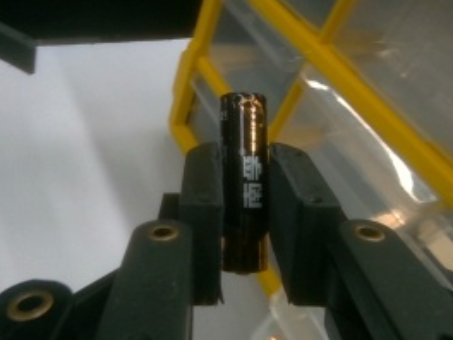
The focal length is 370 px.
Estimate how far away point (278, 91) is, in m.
0.288
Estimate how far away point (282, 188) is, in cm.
8.5
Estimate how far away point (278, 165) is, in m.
0.089
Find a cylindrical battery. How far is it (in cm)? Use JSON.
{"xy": [242, 121], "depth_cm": 9.9}
